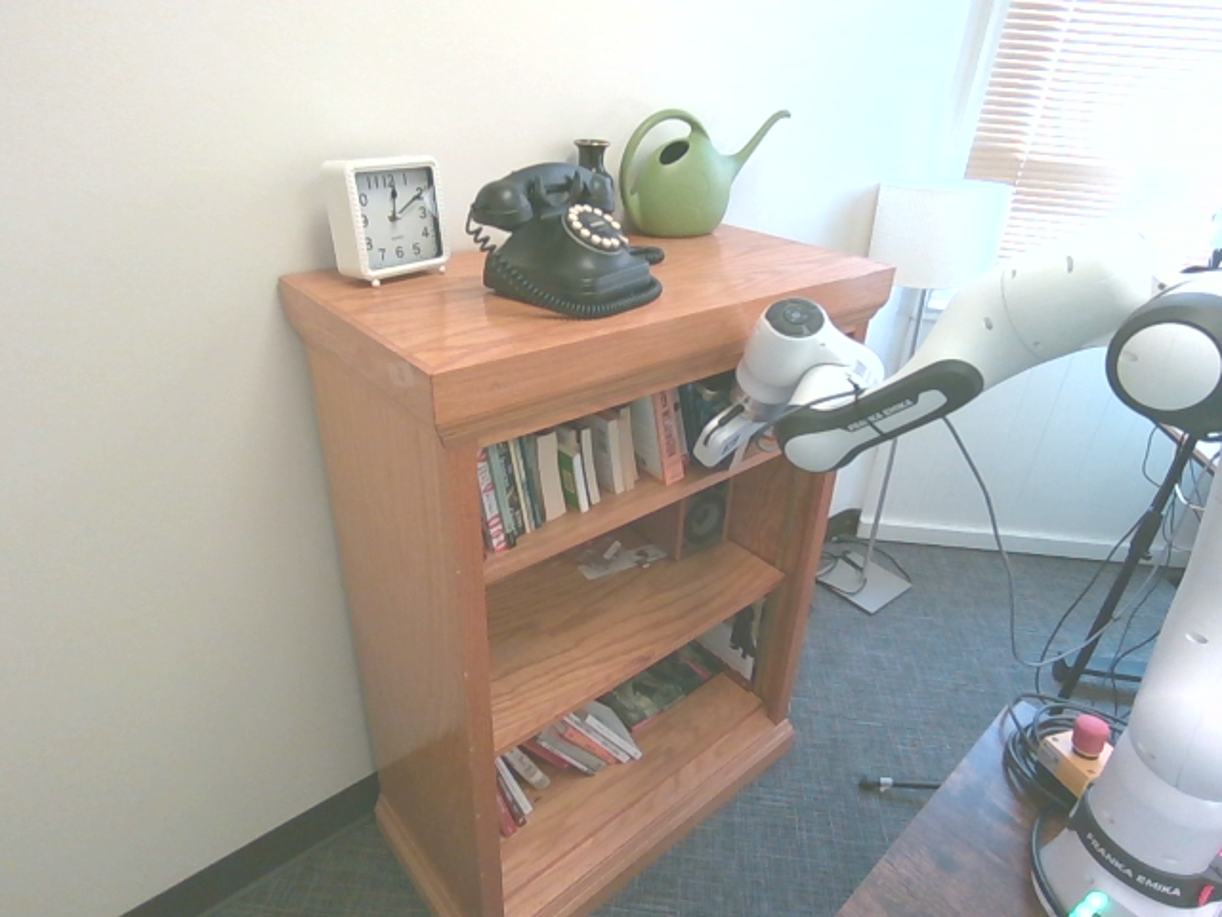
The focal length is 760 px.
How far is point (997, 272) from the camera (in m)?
0.75
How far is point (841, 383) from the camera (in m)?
0.92
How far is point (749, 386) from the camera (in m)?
1.00
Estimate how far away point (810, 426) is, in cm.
88.6
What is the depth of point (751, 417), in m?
1.04
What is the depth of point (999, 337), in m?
0.74
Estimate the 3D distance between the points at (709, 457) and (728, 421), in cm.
6.5
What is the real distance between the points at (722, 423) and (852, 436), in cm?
20.2
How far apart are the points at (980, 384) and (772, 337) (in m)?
0.24
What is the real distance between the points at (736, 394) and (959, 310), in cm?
32.8
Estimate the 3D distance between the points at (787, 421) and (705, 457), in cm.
18.9
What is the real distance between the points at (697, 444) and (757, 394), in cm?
11.8
